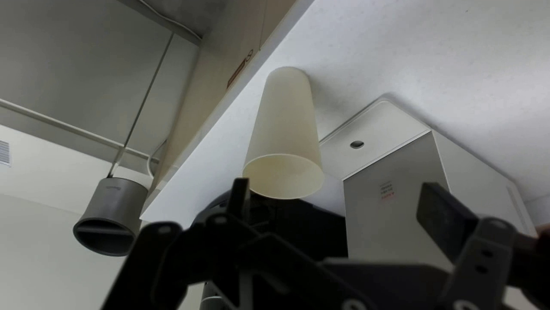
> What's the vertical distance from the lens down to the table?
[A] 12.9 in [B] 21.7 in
A
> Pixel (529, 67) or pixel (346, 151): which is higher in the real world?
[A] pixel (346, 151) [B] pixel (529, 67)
A
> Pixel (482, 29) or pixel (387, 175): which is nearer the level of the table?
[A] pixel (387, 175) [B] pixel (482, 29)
B
